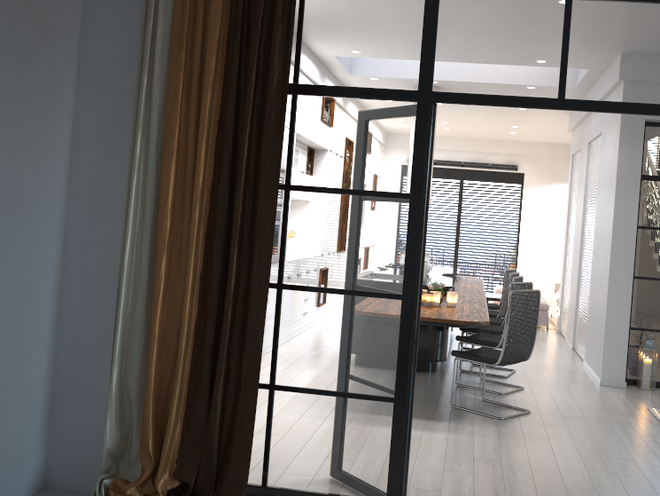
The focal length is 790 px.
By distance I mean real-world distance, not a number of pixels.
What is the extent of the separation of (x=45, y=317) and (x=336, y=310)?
1.44m

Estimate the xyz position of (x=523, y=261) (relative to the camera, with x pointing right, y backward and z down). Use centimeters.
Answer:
(400, -1607, 28)

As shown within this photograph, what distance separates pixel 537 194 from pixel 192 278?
13.2 meters

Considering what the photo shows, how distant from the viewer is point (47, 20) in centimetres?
374

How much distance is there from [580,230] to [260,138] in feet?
24.0

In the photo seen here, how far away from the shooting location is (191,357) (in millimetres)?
3871

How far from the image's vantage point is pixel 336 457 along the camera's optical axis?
4.07m

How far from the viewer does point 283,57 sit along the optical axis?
3721 mm

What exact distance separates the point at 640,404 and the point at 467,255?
9.49 m

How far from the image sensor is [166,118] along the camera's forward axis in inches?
152

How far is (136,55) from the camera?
13.1 ft

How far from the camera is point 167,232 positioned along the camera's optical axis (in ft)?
12.7

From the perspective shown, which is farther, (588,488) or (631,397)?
(631,397)

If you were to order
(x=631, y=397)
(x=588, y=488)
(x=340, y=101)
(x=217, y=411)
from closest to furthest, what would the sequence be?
(x=217, y=411), (x=340, y=101), (x=588, y=488), (x=631, y=397)

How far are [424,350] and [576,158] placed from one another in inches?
201

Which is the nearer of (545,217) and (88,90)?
(88,90)

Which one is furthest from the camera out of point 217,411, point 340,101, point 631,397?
point 631,397

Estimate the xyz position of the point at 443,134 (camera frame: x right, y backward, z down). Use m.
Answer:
(2.33, -15.93, -2.33)

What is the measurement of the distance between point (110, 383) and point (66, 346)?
370mm

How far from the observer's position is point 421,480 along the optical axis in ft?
15.0

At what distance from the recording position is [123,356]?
3944 mm

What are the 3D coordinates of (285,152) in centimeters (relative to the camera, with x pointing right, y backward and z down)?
(-23, -408, -50)
